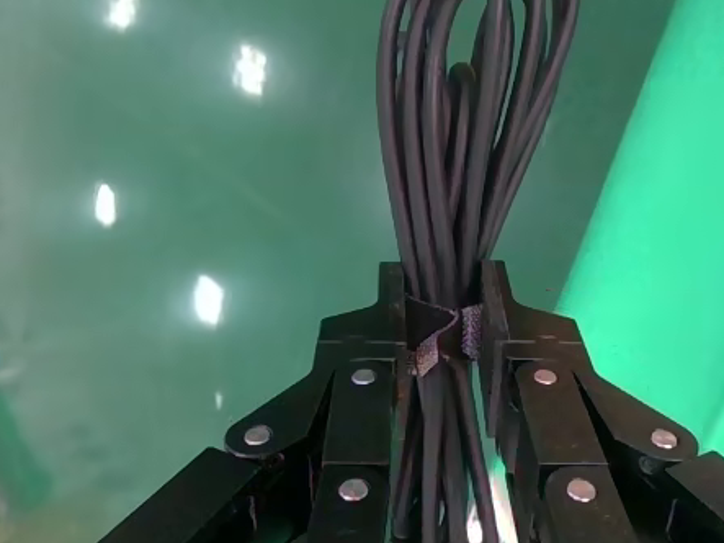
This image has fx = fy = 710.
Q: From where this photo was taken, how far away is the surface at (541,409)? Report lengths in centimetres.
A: 11.2 centimetres
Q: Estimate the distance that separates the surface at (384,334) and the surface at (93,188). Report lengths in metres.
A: 0.805 metres
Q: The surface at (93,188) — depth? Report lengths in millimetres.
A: 870 millimetres
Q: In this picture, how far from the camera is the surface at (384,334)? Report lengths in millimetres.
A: 141 millimetres
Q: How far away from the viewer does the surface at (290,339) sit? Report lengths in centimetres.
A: 65.6 centimetres
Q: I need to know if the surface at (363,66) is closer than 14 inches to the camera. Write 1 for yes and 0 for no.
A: 0
